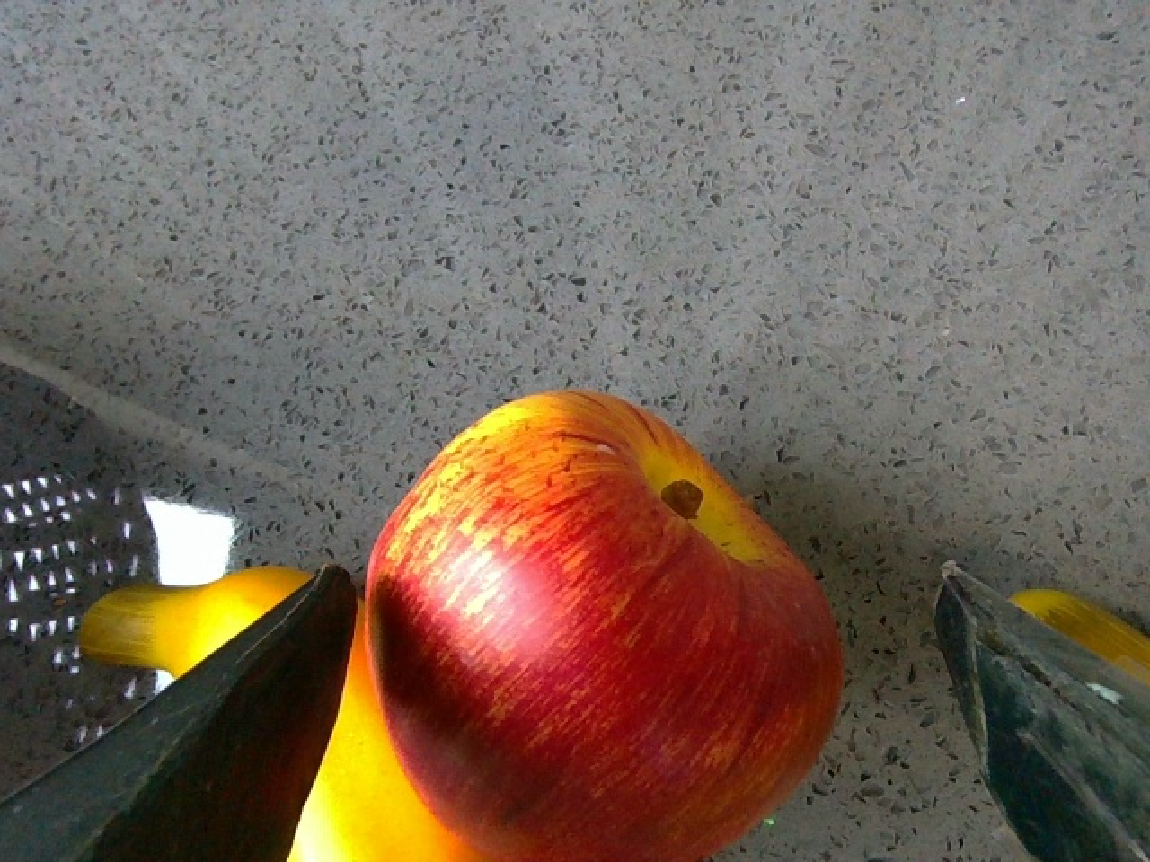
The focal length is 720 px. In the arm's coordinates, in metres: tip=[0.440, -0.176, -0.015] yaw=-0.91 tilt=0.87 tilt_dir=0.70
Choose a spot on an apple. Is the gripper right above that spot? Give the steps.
Apple: pixel (604, 654)
Where the gripper would land: (636, 589)
Gap right in the picture ≈ -0.005 m
Gap up in the picture ≈ -0.009 m
Picture right, in the arm's axes = (cos(yaw), sin(yaw)) = (cos(-0.91), sin(-0.91)) = (0.614, -0.790)
Picture up, in the arm's axes = (-sin(yaw), cos(yaw)) = (0.790, 0.614)
Move = gap right * picture right + gap up * picture up = -0.005 * (0.614, -0.790) + (-0.009) * (0.790, 0.614) = (-0.010, -0.002) m
New position = tip + move = (0.440, -0.176) + (-0.010, -0.002) = (0.430, -0.178) m
Length of the move = sqrt((-0.010)^2 + (-0.002)^2) = 0.010 m
Lined up (within 0.02 m)? 0.010 < 0.02, so yes
